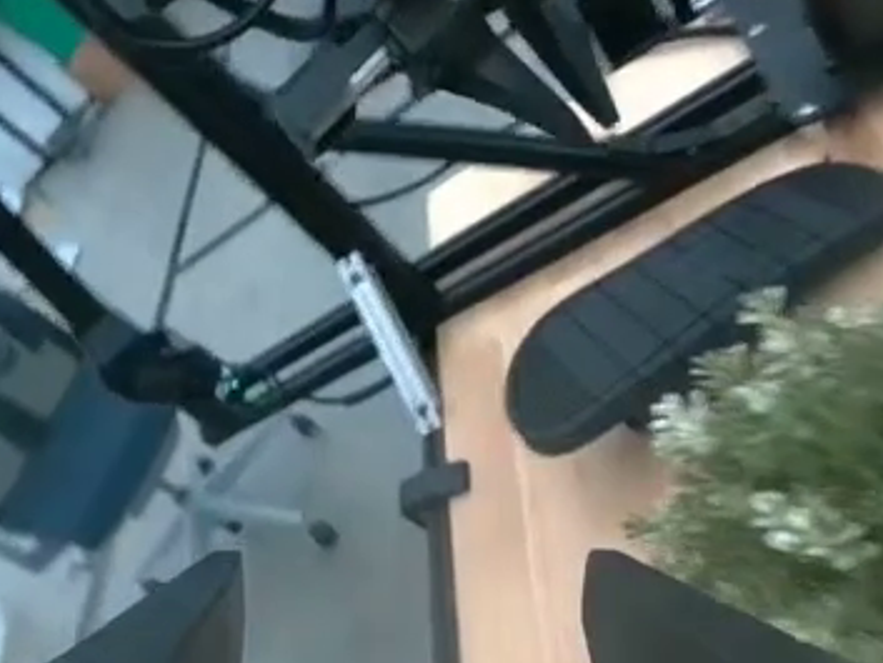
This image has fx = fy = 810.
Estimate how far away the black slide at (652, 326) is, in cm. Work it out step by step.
Real size ~ 25.6 cm
Endpoints: (519, 430), (861, 165)
Size in the image = sqrt((861 - 519)**2 + (430 - 165)**2) = 433 px
Distance from the camera = focal length * real size / size in the image = 810 * 25.6 / 433 = 47.9 cm
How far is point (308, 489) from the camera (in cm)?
213.2
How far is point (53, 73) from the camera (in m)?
5.591
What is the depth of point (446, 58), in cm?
31.7
